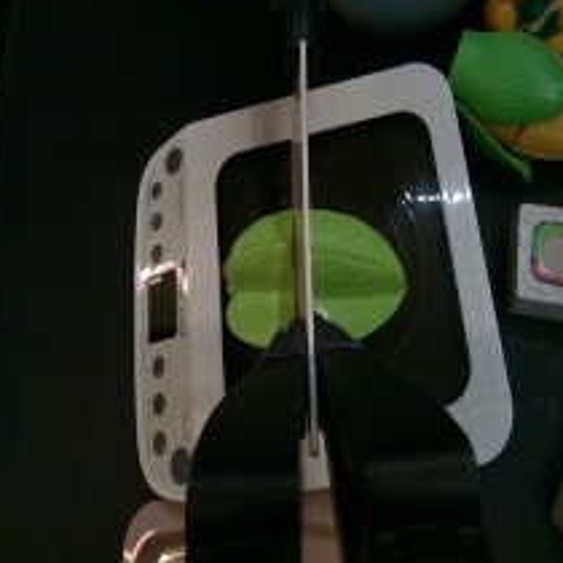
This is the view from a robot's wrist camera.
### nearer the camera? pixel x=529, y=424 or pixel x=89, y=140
Pixel x=529, y=424 is closer to the camera.

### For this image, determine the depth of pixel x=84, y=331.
Roughly 26.3 cm.

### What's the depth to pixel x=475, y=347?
20.4 cm, roughly.

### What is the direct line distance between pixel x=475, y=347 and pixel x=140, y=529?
18.7 cm

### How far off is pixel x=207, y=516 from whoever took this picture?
7.1 cm from the camera.

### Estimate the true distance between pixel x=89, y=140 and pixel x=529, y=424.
About 30.2 cm apart.

